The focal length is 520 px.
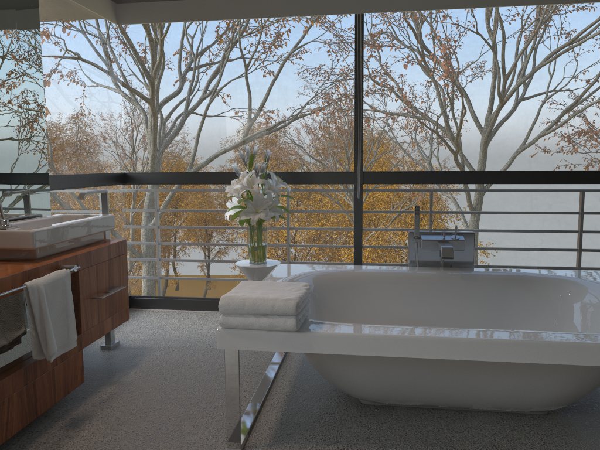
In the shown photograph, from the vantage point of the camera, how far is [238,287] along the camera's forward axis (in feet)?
7.10

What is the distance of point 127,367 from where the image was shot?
2.94 meters

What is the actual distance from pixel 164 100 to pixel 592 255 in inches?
604

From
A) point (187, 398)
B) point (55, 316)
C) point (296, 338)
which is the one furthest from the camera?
point (187, 398)

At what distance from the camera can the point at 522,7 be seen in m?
5.38

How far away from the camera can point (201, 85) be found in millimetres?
6155

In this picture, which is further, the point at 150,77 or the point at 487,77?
the point at 150,77

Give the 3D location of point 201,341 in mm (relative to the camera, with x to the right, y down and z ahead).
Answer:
(-641, 788, 3371)

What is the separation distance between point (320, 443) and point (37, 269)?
141 cm

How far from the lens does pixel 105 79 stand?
6.07 m

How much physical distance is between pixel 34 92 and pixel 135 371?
1.67m

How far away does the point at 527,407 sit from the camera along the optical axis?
2273mm

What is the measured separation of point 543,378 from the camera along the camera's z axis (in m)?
2.13

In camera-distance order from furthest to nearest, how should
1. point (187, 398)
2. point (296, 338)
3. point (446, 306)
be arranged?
point (446, 306), point (187, 398), point (296, 338)

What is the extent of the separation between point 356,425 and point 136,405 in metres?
1.05

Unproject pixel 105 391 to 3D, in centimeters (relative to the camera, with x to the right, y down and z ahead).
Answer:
(-98, 87, 263)

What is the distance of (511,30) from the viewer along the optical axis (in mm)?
5350

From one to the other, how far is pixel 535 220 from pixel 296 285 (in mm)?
3751

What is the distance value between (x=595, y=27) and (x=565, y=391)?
52.5 ft

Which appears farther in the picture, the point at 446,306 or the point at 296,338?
the point at 446,306

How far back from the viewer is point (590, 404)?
246 centimetres

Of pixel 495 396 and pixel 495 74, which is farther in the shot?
pixel 495 74

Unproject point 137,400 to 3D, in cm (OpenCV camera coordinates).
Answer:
(-79, 88, 253)
